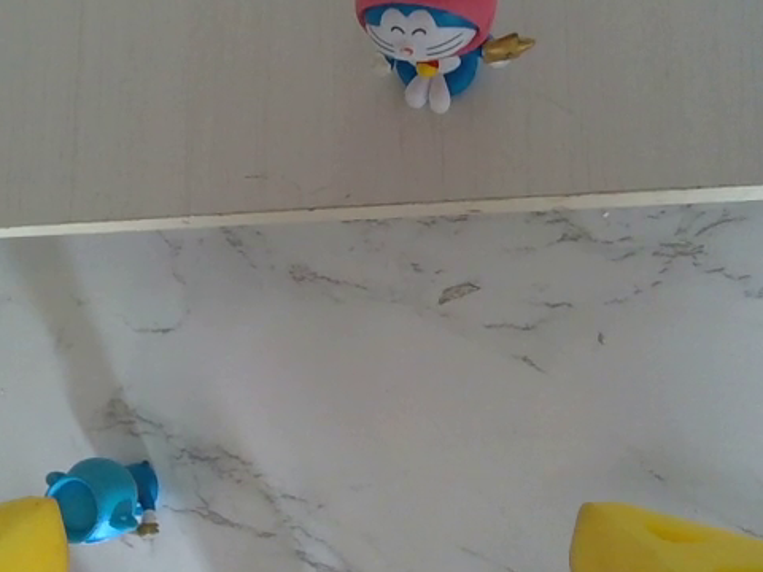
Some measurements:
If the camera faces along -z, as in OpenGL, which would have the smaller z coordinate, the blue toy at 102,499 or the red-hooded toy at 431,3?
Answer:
the blue toy
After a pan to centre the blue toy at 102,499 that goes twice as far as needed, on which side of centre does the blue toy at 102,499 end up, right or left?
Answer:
right
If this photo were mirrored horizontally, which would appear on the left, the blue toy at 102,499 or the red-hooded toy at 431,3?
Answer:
the red-hooded toy
